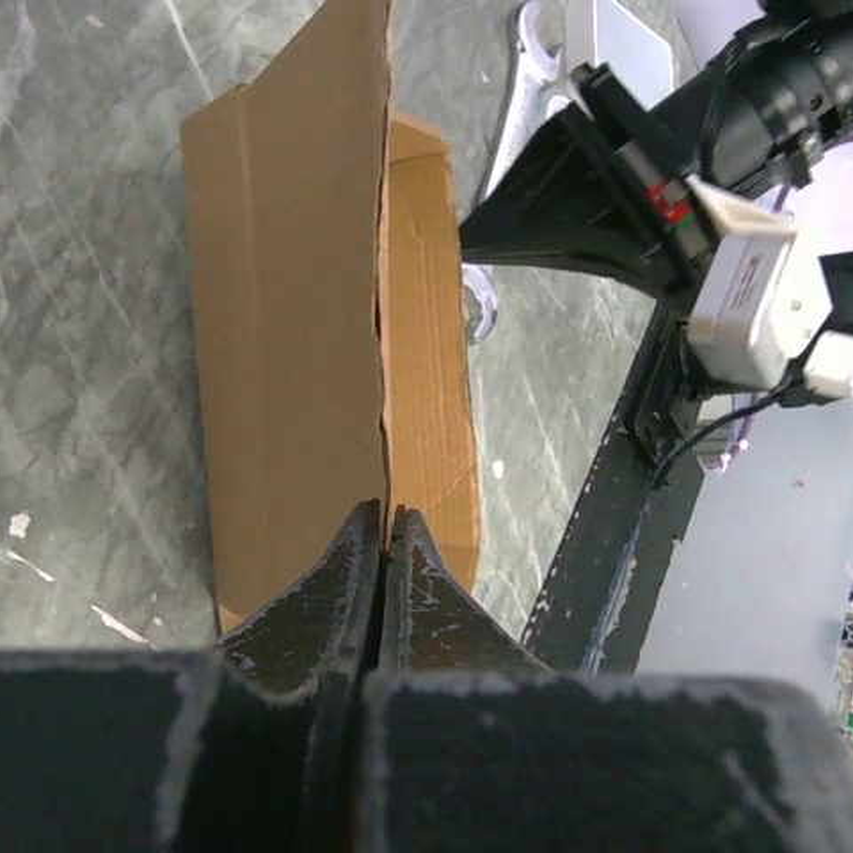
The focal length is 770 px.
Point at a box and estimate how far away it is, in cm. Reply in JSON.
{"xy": [318, 176], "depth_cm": 18.2}
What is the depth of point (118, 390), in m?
0.27
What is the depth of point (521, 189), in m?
0.35
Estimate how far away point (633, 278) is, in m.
0.33
